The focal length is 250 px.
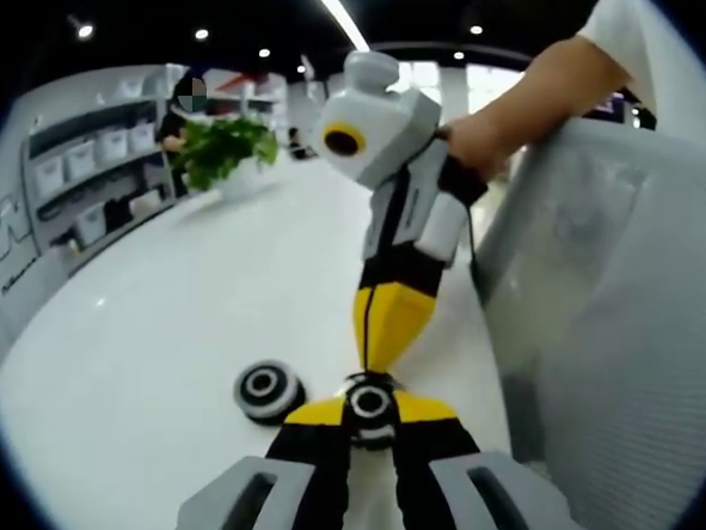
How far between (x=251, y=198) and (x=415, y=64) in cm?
496.9

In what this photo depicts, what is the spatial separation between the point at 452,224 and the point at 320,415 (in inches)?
4.21

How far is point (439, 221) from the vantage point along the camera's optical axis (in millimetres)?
119

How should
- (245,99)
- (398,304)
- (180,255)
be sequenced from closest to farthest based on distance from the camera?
(398,304) → (180,255) → (245,99)

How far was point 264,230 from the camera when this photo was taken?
0.432m

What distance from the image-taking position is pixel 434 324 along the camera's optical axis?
19.0 cm

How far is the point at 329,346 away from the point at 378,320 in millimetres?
71

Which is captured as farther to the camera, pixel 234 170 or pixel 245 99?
pixel 245 99

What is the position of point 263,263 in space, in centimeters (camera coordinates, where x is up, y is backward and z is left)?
(0.2, -31.6, 11.6)

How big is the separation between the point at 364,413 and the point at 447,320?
4.41 inches

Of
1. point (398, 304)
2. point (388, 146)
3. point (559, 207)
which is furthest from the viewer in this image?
point (559, 207)

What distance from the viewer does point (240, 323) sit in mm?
216

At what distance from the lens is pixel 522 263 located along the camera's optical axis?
0.661 ft

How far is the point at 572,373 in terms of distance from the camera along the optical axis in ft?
0.385

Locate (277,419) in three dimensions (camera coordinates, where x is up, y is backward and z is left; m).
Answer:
(-0.087, -0.122, 0.044)

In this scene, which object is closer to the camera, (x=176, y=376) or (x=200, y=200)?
(x=176, y=376)

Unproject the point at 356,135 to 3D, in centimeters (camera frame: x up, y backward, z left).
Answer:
(7.9, -14.2, -0.2)

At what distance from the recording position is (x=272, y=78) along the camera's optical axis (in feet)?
10.699

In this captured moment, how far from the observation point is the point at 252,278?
0.287 m

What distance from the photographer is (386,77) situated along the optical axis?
0.123 meters

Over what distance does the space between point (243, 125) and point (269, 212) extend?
347 mm

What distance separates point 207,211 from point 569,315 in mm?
869

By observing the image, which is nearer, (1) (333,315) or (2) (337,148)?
(2) (337,148)
